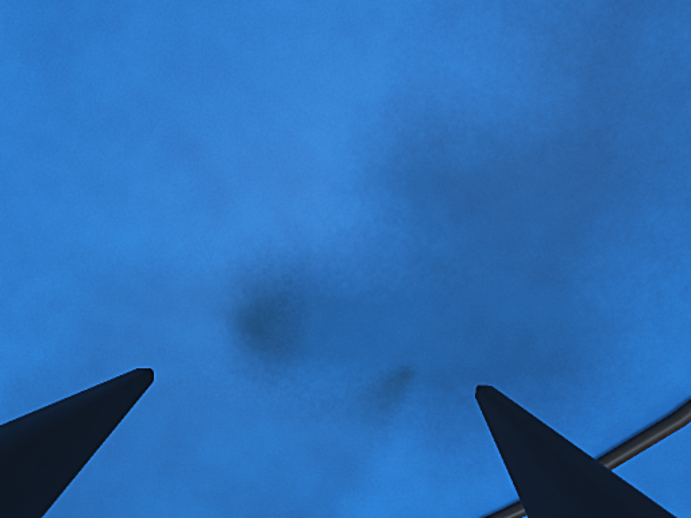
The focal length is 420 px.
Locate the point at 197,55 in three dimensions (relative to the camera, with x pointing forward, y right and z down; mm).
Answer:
(163, -57, -78)

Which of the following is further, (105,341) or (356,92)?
(105,341)

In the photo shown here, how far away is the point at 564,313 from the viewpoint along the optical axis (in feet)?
0.545

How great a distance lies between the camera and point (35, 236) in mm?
178

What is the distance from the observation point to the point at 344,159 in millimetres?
164

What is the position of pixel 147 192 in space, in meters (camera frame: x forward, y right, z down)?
(0.172, -0.080, -0.027)

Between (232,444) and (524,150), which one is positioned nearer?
(524,150)

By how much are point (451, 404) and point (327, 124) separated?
0.123 meters

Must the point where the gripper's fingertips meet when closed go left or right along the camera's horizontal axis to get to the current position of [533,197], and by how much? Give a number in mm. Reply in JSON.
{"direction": "right", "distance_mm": 81}

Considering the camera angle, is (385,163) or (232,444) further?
(232,444)

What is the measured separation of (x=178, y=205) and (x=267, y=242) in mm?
39

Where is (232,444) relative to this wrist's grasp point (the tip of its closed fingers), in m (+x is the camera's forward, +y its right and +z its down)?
(0.062, -0.040, 0.045)

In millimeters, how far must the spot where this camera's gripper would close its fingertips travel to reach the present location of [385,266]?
62

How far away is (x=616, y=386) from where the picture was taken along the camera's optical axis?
0.169 m

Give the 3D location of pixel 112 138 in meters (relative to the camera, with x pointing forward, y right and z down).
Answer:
(0.170, -0.093, -0.048)

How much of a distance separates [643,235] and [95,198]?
0.707 ft

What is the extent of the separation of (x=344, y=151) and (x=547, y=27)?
0.084 metres

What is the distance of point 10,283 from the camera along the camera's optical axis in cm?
18.2

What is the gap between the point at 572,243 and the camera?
0.162 metres

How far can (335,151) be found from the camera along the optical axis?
0.164 m

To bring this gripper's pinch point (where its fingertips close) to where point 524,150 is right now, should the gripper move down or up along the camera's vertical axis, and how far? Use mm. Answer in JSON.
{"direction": "up", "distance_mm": 77}

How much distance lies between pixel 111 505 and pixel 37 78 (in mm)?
187

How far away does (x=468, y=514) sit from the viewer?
0.181 m

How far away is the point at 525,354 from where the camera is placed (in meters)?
0.170

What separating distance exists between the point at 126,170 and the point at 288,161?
0.066 metres
